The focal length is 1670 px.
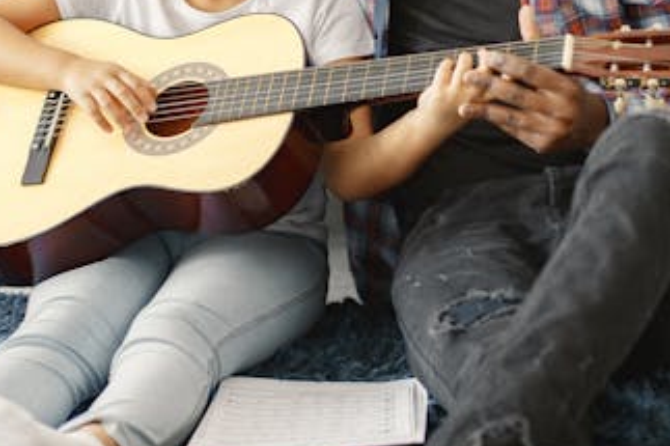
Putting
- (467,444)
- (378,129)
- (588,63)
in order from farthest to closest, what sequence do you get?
(378,129) → (588,63) → (467,444)

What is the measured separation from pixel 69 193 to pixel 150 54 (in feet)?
0.61

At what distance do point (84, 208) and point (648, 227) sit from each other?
2.03 ft

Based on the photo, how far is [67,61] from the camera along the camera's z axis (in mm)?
1818

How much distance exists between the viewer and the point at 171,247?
1.89m

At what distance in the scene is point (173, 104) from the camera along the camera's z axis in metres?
1.77

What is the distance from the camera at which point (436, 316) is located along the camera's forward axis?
1.62 meters

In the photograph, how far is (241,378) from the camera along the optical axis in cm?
178

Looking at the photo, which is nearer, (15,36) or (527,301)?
(527,301)

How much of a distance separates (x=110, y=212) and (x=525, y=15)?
0.47 m

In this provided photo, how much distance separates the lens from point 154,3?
1.88 m

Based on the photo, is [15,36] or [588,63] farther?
[15,36]

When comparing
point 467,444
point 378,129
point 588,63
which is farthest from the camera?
point 378,129

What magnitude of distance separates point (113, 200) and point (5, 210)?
0.44 feet

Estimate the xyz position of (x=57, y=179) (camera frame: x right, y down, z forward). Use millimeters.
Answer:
(-293, -46, 1769)

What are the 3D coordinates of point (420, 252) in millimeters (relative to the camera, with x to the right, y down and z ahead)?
(89, 30, 1755)

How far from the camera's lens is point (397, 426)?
5.41ft

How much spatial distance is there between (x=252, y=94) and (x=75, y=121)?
0.71 feet

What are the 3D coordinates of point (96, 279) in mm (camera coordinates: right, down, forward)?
(-250, 58, 1770)

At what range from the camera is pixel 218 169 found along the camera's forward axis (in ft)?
5.53

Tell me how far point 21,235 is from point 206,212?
0.65 feet

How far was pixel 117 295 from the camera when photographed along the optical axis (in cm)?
176

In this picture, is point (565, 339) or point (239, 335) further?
point (239, 335)
